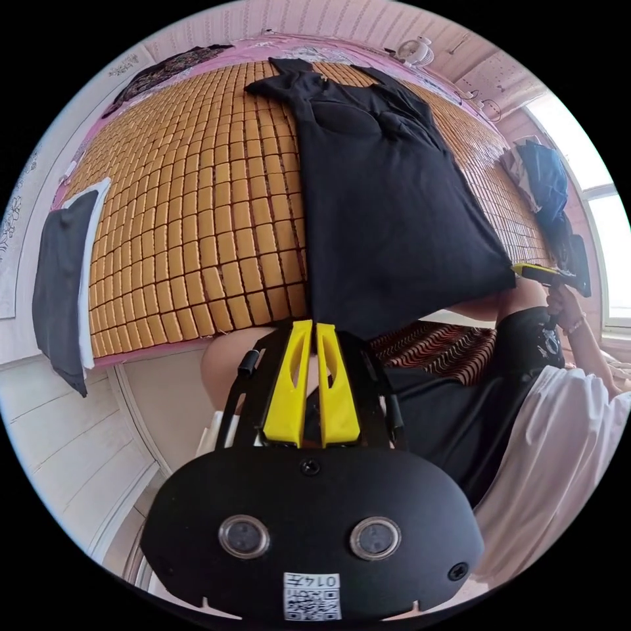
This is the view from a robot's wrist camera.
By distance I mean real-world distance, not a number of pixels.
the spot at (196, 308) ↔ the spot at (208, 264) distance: 2.3 inches
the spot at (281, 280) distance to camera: 8.6 inches
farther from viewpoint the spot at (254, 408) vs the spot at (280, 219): the spot at (280, 219)
